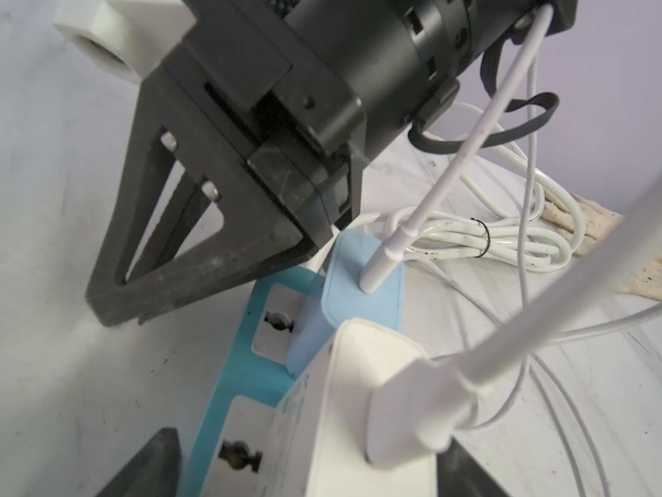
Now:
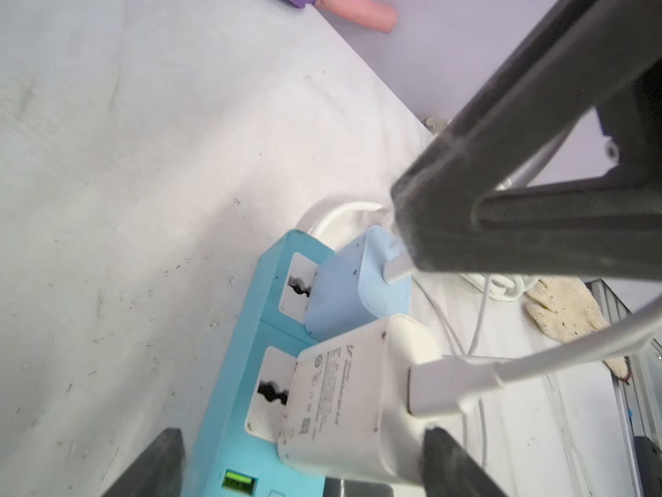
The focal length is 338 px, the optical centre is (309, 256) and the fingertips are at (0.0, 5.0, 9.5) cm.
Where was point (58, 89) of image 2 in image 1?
[3, 214]
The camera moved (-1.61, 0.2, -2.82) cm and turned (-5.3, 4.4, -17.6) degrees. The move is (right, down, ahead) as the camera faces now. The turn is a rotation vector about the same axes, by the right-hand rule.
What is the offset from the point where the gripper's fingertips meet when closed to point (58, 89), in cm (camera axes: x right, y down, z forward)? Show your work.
Match in image 1: (3, 214)
Lens distortion: small
Without the rotation = (3, 214) rotated by (5.3, -4.4, 17.6) degrees = (-22, 72)
Shift in x = -22 - 58 = -80 px
Pixels from centre = -22 - 309 = -331 px
Depth = (focal length * move right - pixels from centre * move ahead) / shift = (338 * (-1.61) - (-331) * (-2.82)) / (-80) = (-544.18 - 933.42) / (-80) = -1477.6 / (-80) = 18.5 cm
Right of the camera: about -13.7 cm
Down from the camera: about -8.6 cm
Offset = (right, down, depth) - fingertips = (-13.7, -8.6, 18.5) - (0.0, 5.0, 9.5) = (-13.7, -13.6, 9.0) cm
Would closing now pinch that exact spot? no
